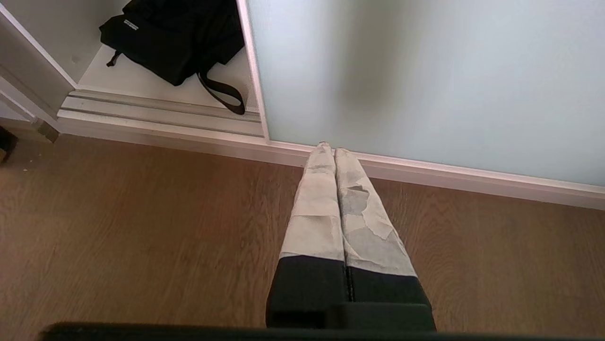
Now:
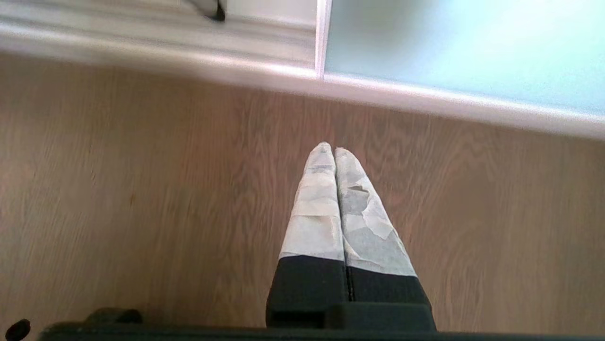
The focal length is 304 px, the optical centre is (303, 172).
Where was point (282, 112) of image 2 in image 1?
[283, 180]
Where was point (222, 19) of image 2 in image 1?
[243, 112]
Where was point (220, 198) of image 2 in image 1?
[227, 249]
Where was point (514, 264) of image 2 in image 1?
[492, 309]
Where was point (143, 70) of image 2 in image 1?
[176, 149]
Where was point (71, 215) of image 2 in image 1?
[92, 264]
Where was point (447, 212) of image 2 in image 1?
[425, 262]
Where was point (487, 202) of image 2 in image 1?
[458, 253]
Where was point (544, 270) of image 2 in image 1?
[520, 315]
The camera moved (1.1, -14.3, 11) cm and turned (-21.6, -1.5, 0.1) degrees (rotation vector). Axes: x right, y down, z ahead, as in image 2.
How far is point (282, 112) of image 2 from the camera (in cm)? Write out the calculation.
Match in image 1: (283, 180)
Lens distortion: small
Corrected for the turn = (283, 180) rotated by (21.6, 1.5, -0.1) degrees = (290, 61)
Parallax in y = 61 - 112 = -51 px
Pixels from centre = 61 - 172 = -111 px
Depth = (focal length · move down - pixels from centre · move ahead) / parallax = (304 · (-14.3) - (-111) · 11) / (-51) = (-4347.2 - (-1221)) / (-51) = -3126.2 / (-51) = 61.3 cm
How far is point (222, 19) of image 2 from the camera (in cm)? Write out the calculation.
Match in image 1: (243, 112)
Lens distortion: small
Corrected for the turn = (243, 112) rotated by (21.6, 1.5, -0.1) degrees = (242, -23)
Parallax in y = -23 - 19 = -42 px
Pixels from centre = -23 - 172 = -195 px
Depth = (focal length · move down - pixels from centre · move ahead) / parallax = (304 · (-14.3) - (-195) · 11) / (-42) = (-4347.2 - (-2145)) / (-42) = -2202.2 / (-42) = 52.4 cm
